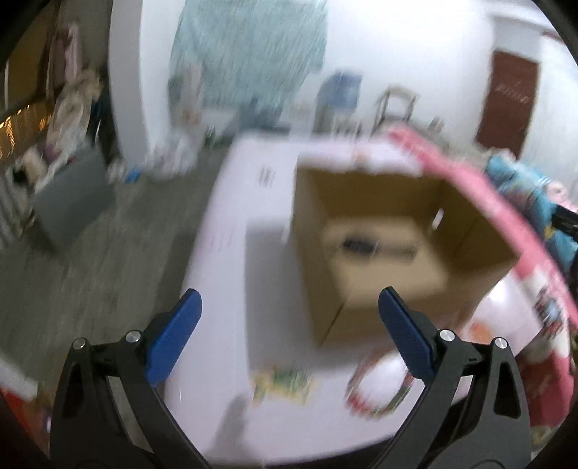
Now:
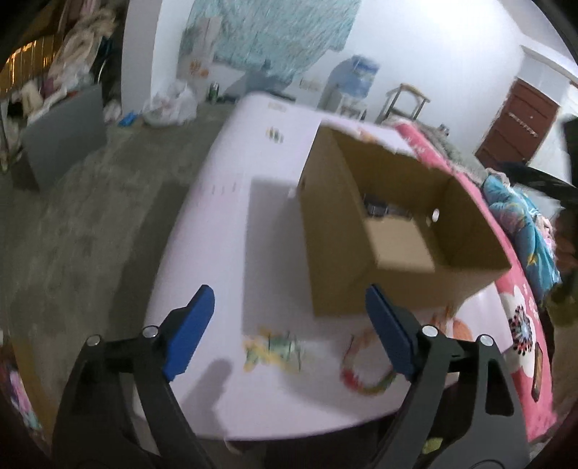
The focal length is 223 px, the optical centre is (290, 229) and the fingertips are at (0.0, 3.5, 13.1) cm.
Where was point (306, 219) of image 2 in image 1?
[299, 256]
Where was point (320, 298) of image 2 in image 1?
[319, 330]
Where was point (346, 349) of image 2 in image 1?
[350, 376]
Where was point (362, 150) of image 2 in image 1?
[338, 182]
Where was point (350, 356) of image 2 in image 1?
[355, 381]
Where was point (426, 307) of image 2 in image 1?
[437, 317]
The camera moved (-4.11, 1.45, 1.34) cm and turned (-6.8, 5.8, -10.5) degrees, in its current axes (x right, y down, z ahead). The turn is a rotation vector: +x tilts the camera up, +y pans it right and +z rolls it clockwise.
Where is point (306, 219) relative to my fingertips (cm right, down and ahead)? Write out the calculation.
Same point in image 1: (299, 256)
Lens distortion: small
Corrected for the turn = (299, 256) rotated by (6.8, -5.8, 10.5) degrees = (274, 229)
Parallax in x = 274 - 306 = -32 px
Pixels from centre = 274 - 290 = -16 px
Depth = (focal length · move right - pixels from centre · move ahead) / parallax = (223 · (-4.11) - (-16) · 1.34) / (-32) = (-916.53 - (-21.44)) / (-32) = -895.09 / (-32) = 28.0 cm
Right of the camera = (x - centre x) · depth / focal length = (306 - 290) · 28.0 / 223 = 2.0 cm
Down from the camera = (y - centre y) · depth / focal length = (219 - 229) · 28.0 / 223 = -1.3 cm
Offset = (right, down, depth) - fingertips = (2.0, -1.3, 28.0) - (0.0, 3.5, 13.1) = (2.0, -4.8, 14.9) cm
Would the fingertips close on that exact spot? no
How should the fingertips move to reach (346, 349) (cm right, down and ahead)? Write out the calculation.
Same point in image 1: (350, 376)
Lens distortion: significant, but it mostly cancels in the depth
Corrected for the turn = (350, 376) rotated by (6.8, -5.8, 10.5) degrees = (300, 344)
Parallax in x = 300 - 346 = -46 px
Pixels from centre = 300 - 290 = 10 px
Depth = (focal length · move right - pixels from centre · move ahead) / parallax = (223 · (-4.11) - 10 · 1.34) / (-46) = (-916.53 - 13.4) / (-46) = -929.93 / (-46) = 20.2 cm
Right of the camera ≈ 5.7 cm
Down from the camera ≈ 12.4 cm
Offset = (right, down, depth) - fingertips = (5.7, 12.4, 20.2) - (0.0, 3.5, 13.1) = (5.7, 8.9, 7.1) cm
Would the fingertips close on that exact spot? no
